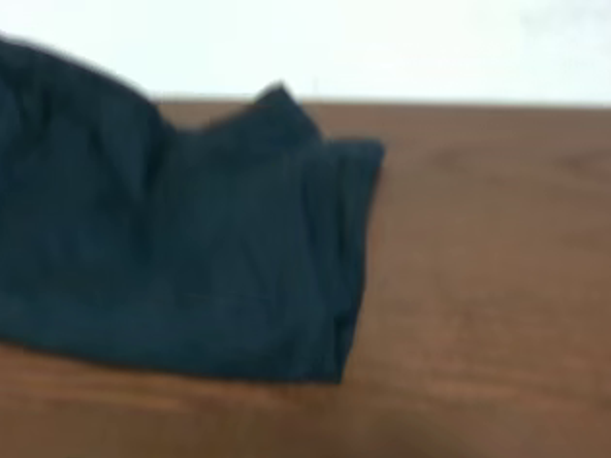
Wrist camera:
I want to know how far the surface at x=63, y=226 is from the camera.
(1) 178 millimeters
(2) 386 millimeters

(2) 386 millimeters

Camera-to-surface at x=569, y=14 range?
(1) 1085 millimeters
(2) 537 millimeters
(3) 265 millimeters
(4) 2195 millimeters

(2) 537 millimeters

Determine the distance from the surface at x=571, y=2 to the surface at x=305, y=262.
(1) 366 millimeters
(2) 742 millimeters

(1) 366 millimeters

How far is it from the surface at x=332, y=259 over to the surface at x=569, y=14?
(1) 532 millimeters
(2) 351 millimeters

(2) 351 millimeters

I'm trying to figure out if the surface at x=103, y=441 or the surface at x=542, y=261 is closer to the camera. Which?
(1) the surface at x=542, y=261
(2) the surface at x=103, y=441

(2) the surface at x=103, y=441

Of the surface at x=305, y=262 and the surface at x=571, y=2, which one is farther from the camera?
(1) the surface at x=571, y=2
(2) the surface at x=305, y=262

(1) the surface at x=571, y=2

I want to know how far the surface at x=332, y=259 is from the camera.
(1) 352 millimeters
(2) 215 millimeters

(1) 352 millimeters

Between the surface at x=63, y=226 and the surface at x=103, y=441, what's the distance?
(1) 83 millimeters
(2) 127 millimeters

(2) 127 millimeters

